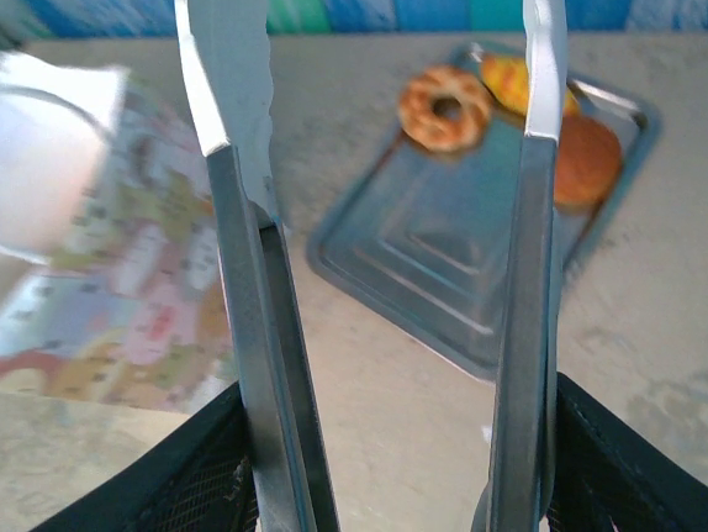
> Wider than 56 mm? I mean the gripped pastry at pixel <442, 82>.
Yes.
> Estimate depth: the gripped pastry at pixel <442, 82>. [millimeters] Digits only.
551
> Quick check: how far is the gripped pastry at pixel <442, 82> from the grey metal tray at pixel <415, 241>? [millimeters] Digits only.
187
